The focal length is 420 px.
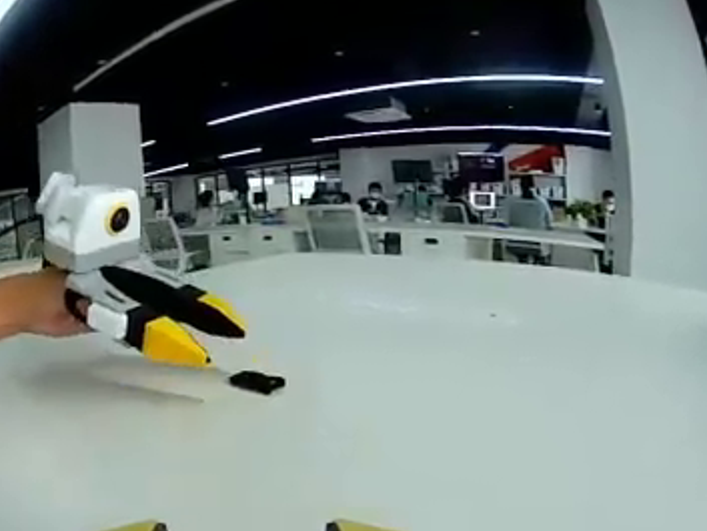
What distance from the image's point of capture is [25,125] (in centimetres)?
412.2

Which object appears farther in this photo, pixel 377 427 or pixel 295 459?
pixel 377 427

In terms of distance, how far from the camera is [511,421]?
24.5cm

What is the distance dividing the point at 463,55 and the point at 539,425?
14.623 ft

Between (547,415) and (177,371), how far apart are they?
29.0 cm

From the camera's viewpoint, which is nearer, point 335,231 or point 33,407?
point 33,407

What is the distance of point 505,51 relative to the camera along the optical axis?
145.98 inches

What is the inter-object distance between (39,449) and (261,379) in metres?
0.17

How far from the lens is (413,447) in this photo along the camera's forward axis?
218mm

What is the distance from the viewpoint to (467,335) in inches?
16.64

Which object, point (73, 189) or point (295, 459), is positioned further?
point (73, 189)

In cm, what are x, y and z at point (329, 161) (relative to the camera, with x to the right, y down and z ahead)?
(-26.7, -136.3, 546.1)

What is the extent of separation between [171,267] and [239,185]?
6.738ft

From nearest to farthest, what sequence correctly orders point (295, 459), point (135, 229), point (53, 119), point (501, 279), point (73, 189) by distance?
point (295, 459) < point (73, 189) < point (135, 229) < point (501, 279) < point (53, 119)

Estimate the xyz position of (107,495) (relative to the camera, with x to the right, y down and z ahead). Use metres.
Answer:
(-0.116, 0.110, 0.157)

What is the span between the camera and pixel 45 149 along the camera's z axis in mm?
4209

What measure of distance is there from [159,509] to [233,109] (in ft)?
18.31

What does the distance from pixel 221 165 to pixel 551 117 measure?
4.61 m

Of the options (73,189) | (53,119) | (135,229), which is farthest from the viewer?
(53,119)

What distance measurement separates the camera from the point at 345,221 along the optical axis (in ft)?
8.40

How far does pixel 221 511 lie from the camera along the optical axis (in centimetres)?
15.8

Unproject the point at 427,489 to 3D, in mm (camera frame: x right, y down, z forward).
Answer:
(40, 102, 180)

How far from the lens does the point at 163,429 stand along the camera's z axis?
22.8 cm
